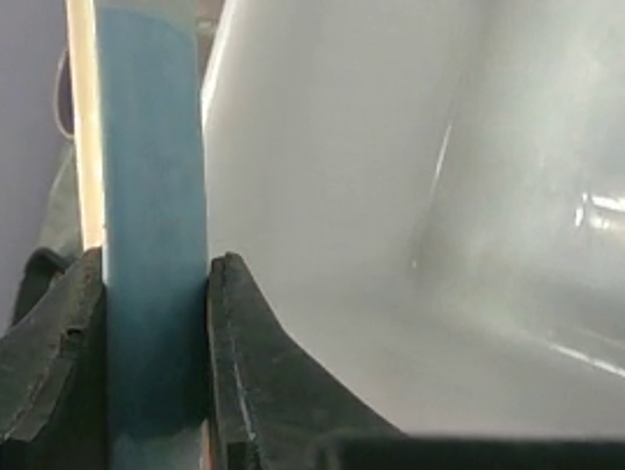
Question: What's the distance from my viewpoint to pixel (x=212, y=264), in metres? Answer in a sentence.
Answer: Pixel (x=212, y=264) appears at a camera distance of 0.134 m.

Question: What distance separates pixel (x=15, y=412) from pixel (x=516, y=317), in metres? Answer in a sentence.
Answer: A straight line from pixel (x=15, y=412) to pixel (x=516, y=317) would be 0.356 m long.

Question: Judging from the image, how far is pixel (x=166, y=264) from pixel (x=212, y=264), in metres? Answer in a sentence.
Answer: Going straight from pixel (x=166, y=264) to pixel (x=212, y=264) covers 0.009 m.

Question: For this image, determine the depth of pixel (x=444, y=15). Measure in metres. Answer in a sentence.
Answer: Relative to the camera, pixel (x=444, y=15) sits at a depth of 0.450 m.

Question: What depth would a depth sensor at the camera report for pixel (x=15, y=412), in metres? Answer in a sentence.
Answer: Pixel (x=15, y=412) is at a depth of 0.081 m.

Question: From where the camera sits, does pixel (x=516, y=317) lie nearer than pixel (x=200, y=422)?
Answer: no

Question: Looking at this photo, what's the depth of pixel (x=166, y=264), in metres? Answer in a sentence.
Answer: The z-distance from the camera to pixel (x=166, y=264) is 0.127 m.

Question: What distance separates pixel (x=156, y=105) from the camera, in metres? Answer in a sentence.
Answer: Measured from the camera, pixel (x=156, y=105) is 0.126 m away.

